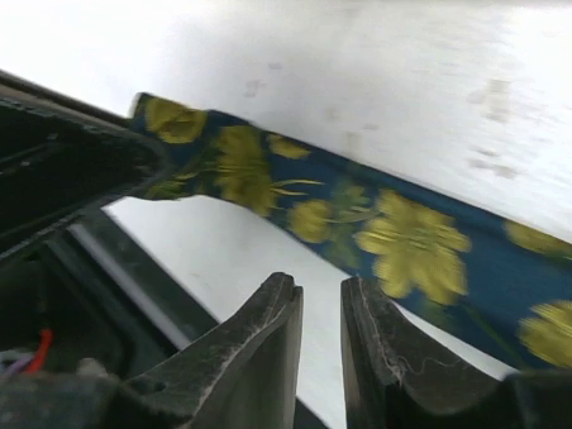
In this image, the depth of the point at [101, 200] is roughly 18.2 centimetres.
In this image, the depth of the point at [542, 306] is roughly 15.8 centimetres.
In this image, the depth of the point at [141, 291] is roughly 32.1 centimetres.
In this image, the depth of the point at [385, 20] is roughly 21.1 centimetres.
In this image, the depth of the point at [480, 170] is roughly 18.6 centimetres.
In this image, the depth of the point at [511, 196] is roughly 17.9 centimetres.
